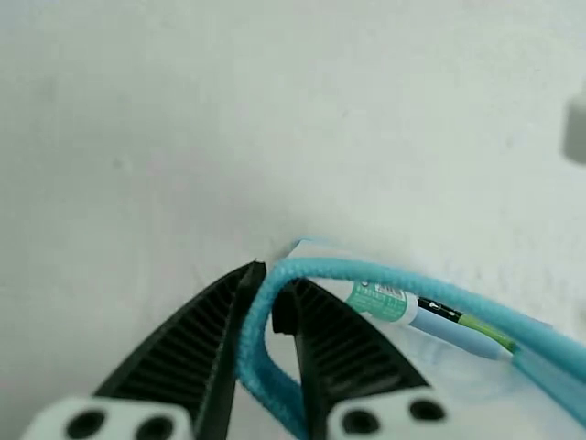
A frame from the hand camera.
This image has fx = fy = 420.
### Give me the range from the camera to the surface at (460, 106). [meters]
approximately 0.274m

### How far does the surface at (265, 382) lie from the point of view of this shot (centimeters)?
approximately 11.2cm

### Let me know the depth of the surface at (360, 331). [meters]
approximately 0.102m

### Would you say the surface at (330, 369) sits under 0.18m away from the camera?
yes

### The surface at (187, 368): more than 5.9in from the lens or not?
no

